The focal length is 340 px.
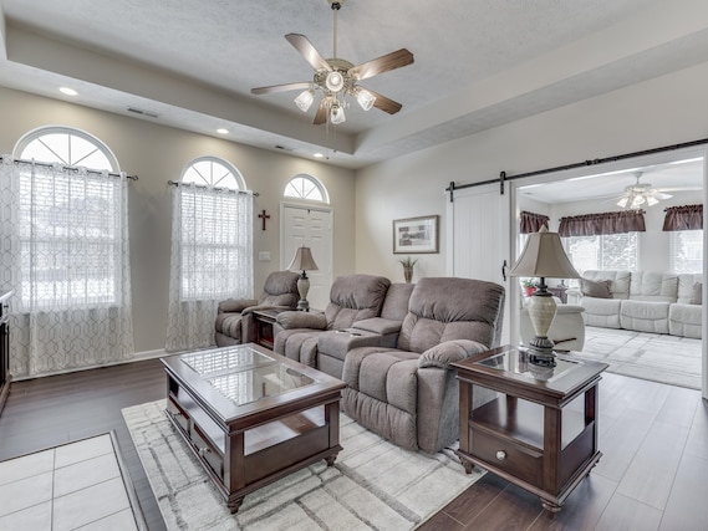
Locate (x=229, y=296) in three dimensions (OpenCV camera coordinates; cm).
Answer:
(-176, 44, 471)

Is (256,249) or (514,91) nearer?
(514,91)

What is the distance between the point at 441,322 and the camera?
8.91 feet

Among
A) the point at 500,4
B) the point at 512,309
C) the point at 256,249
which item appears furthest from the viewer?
the point at 256,249

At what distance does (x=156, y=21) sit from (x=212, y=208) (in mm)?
2190

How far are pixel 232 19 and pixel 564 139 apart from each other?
11.7ft

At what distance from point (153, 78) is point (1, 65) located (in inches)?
47.6

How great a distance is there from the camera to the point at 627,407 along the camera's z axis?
2918 mm

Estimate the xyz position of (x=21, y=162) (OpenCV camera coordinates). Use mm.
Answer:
(-3327, -1032, 3258)

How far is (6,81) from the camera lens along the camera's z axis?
3150 millimetres

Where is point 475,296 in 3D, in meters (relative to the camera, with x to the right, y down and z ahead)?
(0.91, 0.23, 2.61)

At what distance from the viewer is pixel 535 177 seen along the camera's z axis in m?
4.08

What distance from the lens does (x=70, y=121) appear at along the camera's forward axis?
3.59 metres

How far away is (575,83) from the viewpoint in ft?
11.1

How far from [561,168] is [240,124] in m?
3.80

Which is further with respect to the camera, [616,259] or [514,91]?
[616,259]

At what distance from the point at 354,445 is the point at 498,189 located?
3544 millimetres

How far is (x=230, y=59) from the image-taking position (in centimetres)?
335

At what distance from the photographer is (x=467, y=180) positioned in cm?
475

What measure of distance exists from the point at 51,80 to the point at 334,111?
279 centimetres

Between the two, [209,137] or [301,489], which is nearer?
[301,489]

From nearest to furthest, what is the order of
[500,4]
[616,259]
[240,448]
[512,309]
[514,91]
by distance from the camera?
[240,448] → [500,4] → [514,91] → [512,309] → [616,259]

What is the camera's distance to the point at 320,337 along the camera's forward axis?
9.53 feet
